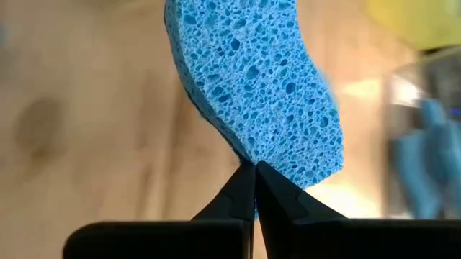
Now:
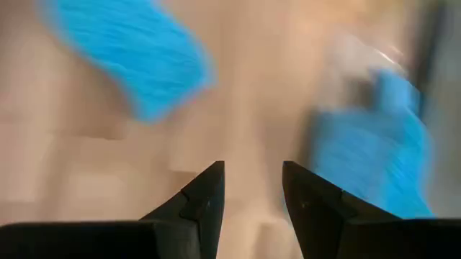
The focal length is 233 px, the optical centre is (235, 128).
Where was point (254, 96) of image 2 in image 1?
[348, 120]
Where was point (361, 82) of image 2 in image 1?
[402, 106]
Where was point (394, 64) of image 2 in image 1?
[416, 91]
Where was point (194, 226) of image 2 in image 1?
on the gripper
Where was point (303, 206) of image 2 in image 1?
on the gripper
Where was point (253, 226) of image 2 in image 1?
hidden
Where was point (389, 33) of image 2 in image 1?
[410, 68]
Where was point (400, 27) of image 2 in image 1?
[415, 64]
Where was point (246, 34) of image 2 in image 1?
[338, 70]
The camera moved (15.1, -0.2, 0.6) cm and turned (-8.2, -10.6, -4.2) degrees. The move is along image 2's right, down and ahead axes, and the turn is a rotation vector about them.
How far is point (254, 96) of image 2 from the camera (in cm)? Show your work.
In image 1: (348, 120)
Lens distortion: small
Without the rotation = (348, 120) rotated by (8.2, 10.6, 4.2) degrees = (411, 94)
Shift in x = 411 - 254 = 157 px
Pixels from centre = 411 - 235 = 176 px
Depth = (focal length * move right - pixels from centre * move ahead) / shift = (233 * 15.1 - 176 * 0.6) / 157 = (3518.3 - 105.6) / 157 = 3412.7 / 157 = 21.7 cm
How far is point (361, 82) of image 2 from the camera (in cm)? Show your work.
In image 1: (402, 106)
Lens distortion: small
Without the rotation = (402, 106) rotated by (8.2, 10.6, 4.2) degrees = (486, 81)
Shift in x = 486 - 361 = 125 px
Pixels from centre = 486 - 235 = 251 px
Depth = (focal length * move right - pixels from centre * move ahead) / shift = (233 * 15.1 - 251 * 0.6) / 125 = (3518.3 - 150.6) / 125 = 3367.7 / 125 = 26.9 cm
